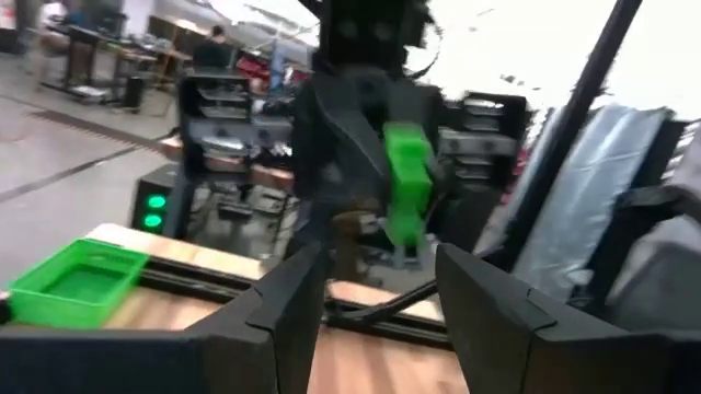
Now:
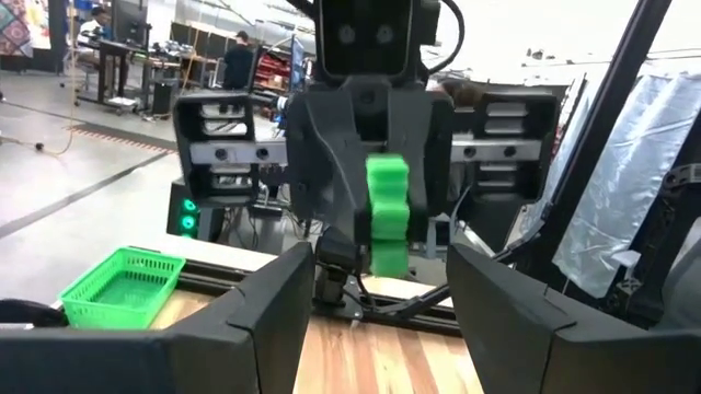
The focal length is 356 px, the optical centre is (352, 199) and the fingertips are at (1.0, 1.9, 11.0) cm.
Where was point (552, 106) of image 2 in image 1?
[523, 109]
